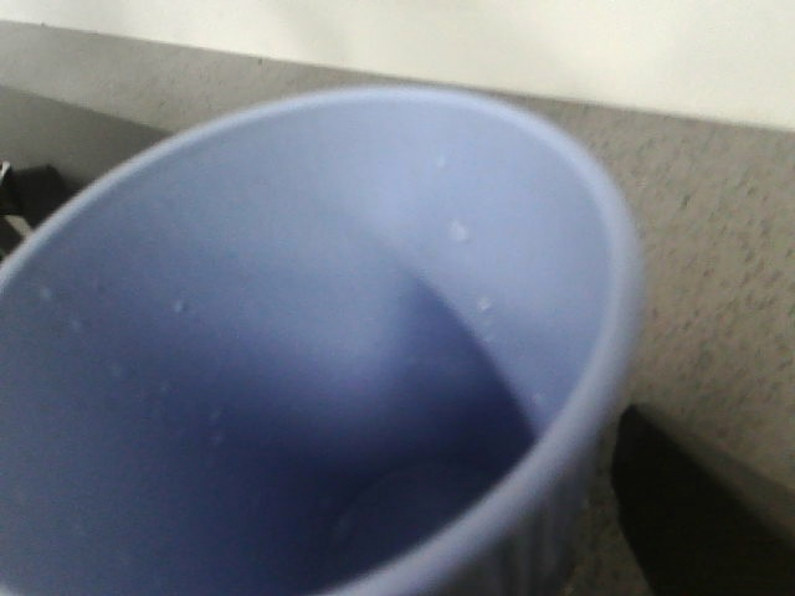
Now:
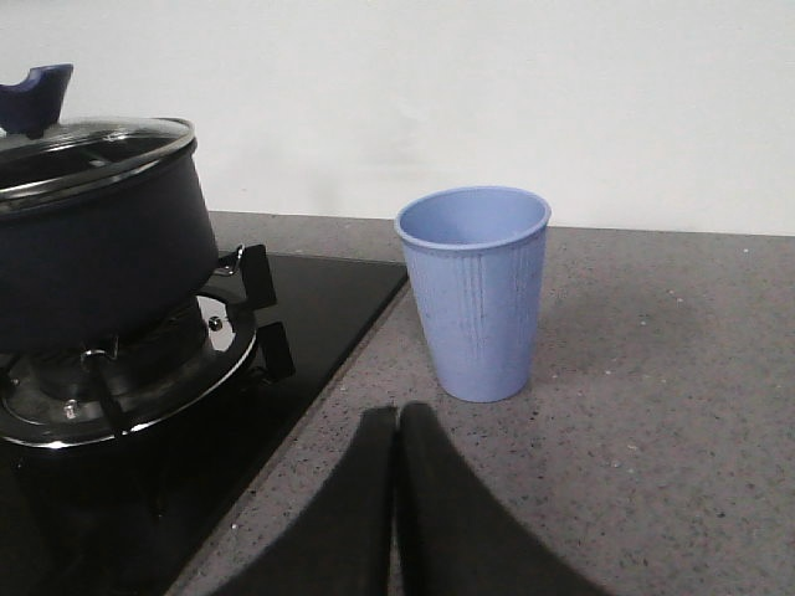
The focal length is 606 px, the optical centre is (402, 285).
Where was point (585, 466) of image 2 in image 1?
out of view
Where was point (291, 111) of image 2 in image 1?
out of view
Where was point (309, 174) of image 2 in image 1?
out of view
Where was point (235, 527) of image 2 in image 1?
out of view
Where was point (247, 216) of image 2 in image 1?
[226, 59]
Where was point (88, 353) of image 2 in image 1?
out of view
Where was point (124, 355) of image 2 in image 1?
out of view
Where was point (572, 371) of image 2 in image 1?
out of view
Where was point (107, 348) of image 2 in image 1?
out of view
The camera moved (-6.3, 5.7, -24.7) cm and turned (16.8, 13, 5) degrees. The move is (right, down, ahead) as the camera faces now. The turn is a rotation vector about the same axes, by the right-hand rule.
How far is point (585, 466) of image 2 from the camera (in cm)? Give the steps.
In image 1: out of view, so can't triangulate
Depth by eye ≈ 30.0 cm
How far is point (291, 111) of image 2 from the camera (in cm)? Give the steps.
In image 1: out of view, so can't triangulate
Depth by eye ≈ 60.5 cm
